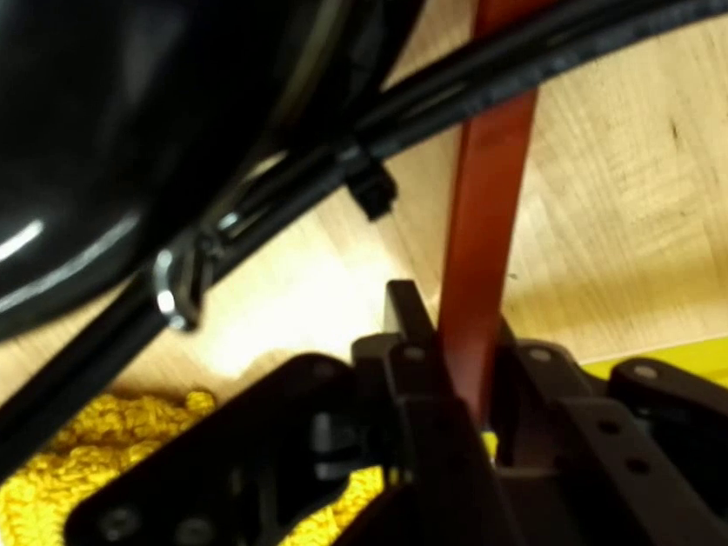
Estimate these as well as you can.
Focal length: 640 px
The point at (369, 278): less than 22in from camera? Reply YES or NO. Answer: YES
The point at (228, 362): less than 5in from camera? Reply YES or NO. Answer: NO
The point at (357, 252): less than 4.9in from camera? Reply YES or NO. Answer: NO
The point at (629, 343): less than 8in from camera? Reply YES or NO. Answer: NO
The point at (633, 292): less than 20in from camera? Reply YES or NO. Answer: YES
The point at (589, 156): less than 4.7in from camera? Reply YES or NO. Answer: NO
